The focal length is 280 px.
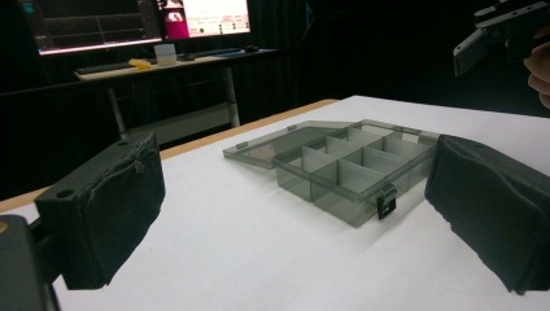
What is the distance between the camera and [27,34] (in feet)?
4.181

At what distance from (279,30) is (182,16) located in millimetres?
897

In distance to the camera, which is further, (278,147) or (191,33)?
(191,33)

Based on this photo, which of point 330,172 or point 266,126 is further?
point 266,126

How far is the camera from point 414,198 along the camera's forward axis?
1.047 feet

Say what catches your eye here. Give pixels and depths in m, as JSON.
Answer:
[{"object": "box", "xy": [350, 170], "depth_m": 0.321}]

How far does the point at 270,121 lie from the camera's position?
68.5cm

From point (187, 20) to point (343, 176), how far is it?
1508 millimetres

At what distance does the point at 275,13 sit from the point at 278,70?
1.368 feet

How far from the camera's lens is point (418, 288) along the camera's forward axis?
0.211m

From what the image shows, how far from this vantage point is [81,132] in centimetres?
151.4

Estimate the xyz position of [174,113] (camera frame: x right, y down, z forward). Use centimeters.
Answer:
(-64.5, -27.2, 180.2)

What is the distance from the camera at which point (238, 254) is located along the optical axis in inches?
10.29

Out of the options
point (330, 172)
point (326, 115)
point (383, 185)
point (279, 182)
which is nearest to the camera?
point (383, 185)

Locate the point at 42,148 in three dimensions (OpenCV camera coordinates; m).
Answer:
(-1.195, -0.038, 1.431)

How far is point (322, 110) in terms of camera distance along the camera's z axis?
718 mm

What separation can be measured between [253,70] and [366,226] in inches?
78.75

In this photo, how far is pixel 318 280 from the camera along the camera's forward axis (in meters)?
0.226
